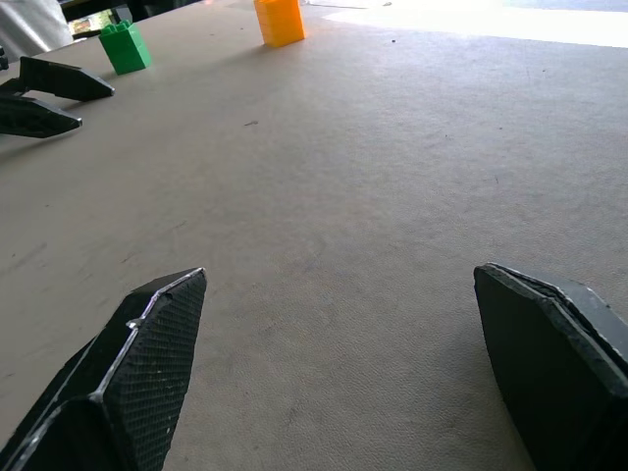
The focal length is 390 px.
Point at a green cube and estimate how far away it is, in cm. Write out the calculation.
Pixel: (121, 39)
Edge pixels: (108, 55), (142, 39)
Size in pixels = √((142 - 108)² + (55 - 39)²) = 38 px
True size ≈ 3.8 cm
Depth = focal length · true size / size in pixels = 390 · 3.8 / 38 = 39.0 cm
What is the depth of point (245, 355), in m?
0.110
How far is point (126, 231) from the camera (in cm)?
17.4
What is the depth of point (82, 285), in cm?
15.2
